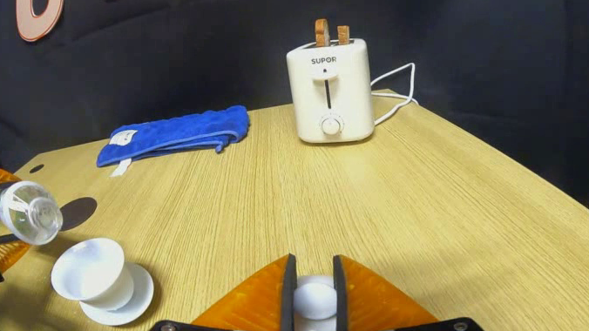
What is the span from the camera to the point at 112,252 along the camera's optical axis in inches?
7.00

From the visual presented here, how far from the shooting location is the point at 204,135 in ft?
1.702

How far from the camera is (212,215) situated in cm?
32.0

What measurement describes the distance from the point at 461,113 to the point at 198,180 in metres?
0.639

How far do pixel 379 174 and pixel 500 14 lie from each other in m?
0.546

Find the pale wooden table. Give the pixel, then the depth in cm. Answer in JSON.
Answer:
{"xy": [430, 208], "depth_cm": 26.2}

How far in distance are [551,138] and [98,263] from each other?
84.6cm

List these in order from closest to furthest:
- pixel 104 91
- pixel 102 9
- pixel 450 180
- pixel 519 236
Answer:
pixel 519 236 < pixel 450 180 < pixel 102 9 < pixel 104 91

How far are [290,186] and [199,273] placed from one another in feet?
0.564

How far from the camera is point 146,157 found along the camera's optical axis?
523mm

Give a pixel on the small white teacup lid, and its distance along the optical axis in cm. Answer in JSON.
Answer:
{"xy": [315, 313], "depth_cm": 10.5}

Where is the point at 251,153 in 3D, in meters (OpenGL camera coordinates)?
(-0.074, 0.022, -0.473)

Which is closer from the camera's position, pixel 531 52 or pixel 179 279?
pixel 179 279

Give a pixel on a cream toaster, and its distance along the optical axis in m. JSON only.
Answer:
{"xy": [330, 91], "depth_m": 0.402}

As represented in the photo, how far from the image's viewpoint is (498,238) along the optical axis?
0.198m

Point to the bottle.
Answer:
(23, 212)

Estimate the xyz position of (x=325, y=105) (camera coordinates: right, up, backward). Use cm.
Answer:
(4.7, 10.3, -41.7)

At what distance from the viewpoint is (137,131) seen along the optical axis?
1.917 feet

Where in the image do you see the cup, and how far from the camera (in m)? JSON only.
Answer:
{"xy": [92, 273], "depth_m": 0.155}

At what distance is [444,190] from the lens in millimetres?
283

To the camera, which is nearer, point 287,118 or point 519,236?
point 519,236

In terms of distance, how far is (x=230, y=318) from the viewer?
0.088 meters

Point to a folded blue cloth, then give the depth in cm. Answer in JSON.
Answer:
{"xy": [178, 134], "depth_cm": 53.1}
